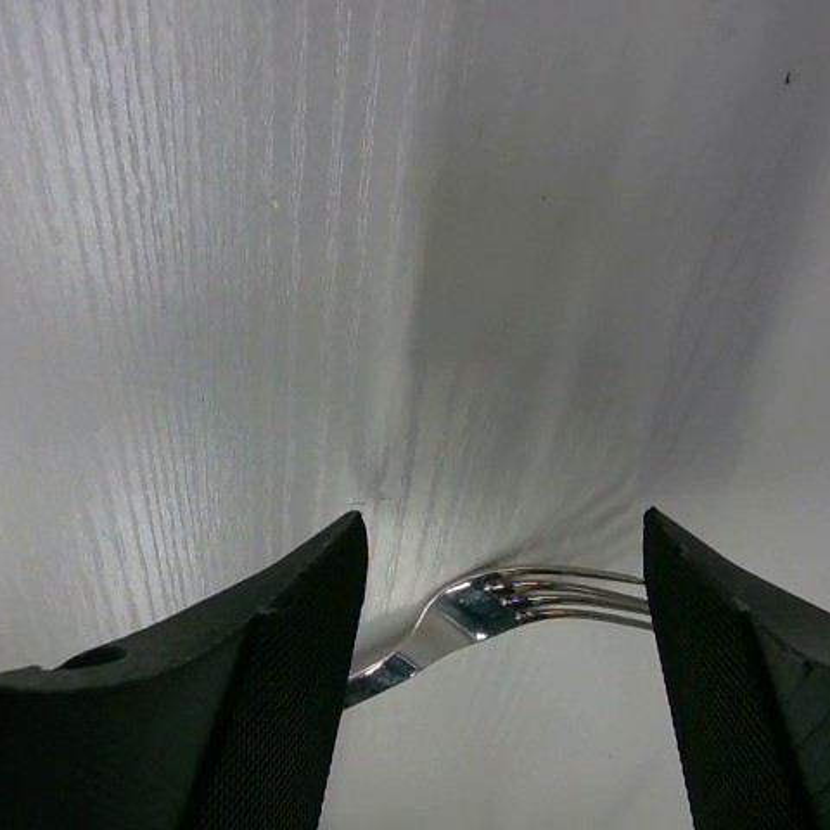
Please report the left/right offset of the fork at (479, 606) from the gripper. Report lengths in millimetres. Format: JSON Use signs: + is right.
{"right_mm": -6}
